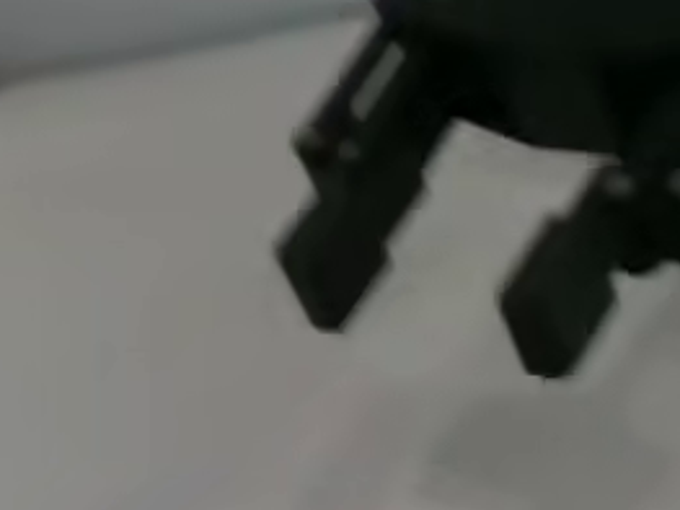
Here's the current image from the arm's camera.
> Find the depth of the spot at <438, 384>.
a) 47 centimeters b) 29 centimeters
a) 47 centimeters
> Find the depth of the spot at <487, 164>.
a) 29 centimeters b) 59 centimeters
b) 59 centimeters
> Find the depth of the spot at <215, 270>.
a) 57 centimeters b) 108 centimeters
a) 57 centimeters
> Find the depth of the spot at <231, 330>.
a) 96 centimeters b) 53 centimeters c) 29 centimeters
b) 53 centimeters
> Find the depth of the spot at <632, 34>.
a) 10 centimeters b) 27 centimeters c) 6 centimeters d) 16 centimeters
b) 27 centimeters
> Find the depth of the spot at <130, 45>.
a) 79 centimeters b) 43 centimeters
a) 79 centimeters
